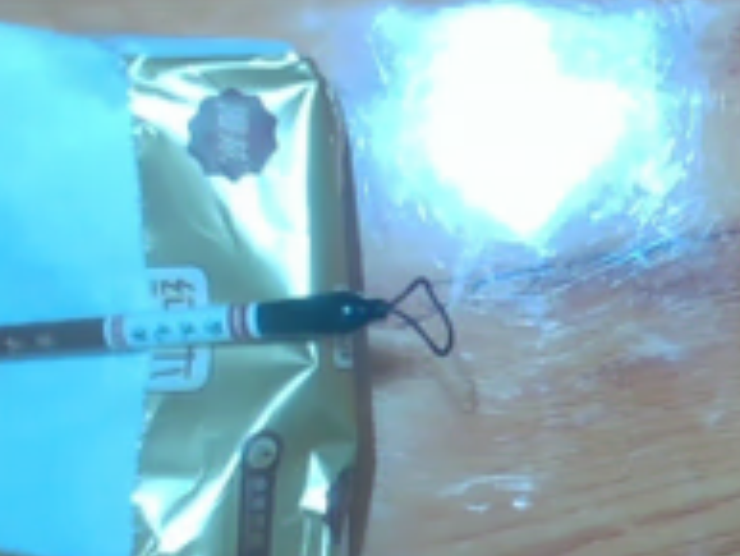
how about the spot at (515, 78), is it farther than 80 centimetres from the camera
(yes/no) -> no
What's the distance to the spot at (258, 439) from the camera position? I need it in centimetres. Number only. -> 37.3
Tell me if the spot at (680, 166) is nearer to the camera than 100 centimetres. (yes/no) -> yes
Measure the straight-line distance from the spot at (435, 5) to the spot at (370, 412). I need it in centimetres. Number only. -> 10.1
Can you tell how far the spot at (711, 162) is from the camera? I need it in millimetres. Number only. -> 421
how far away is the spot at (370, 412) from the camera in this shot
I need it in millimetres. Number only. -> 426
